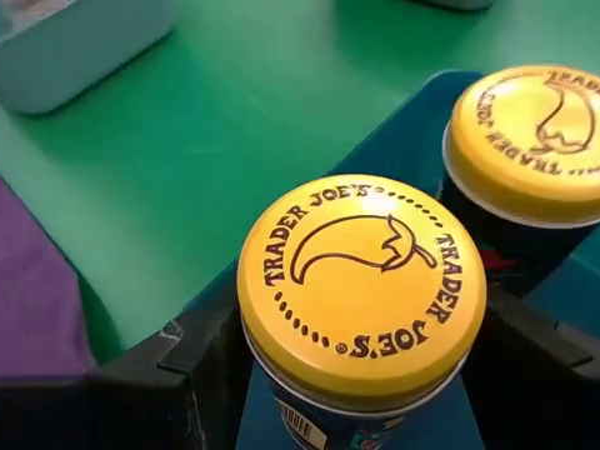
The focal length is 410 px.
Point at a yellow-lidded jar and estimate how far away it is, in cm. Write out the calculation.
Position in the image: (359, 290)
Edge pixels: (242, 244), (473, 343)
Span in pixels = sqrt((473 - 242)**2 + (343 - 244)**2) = 251 px
Actual span ~ 4.8 cm
Depth = focal length * actual span / span in pixels = 410 * 4.8 / 251 = 7.8 cm
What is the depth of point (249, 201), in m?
0.23
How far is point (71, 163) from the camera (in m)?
0.26
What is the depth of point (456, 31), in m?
0.30
